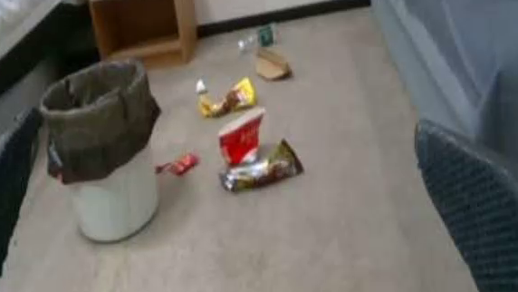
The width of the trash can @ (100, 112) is two hundred thirty-two millimetres.
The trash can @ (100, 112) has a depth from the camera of nine hundred eleven millimetres.
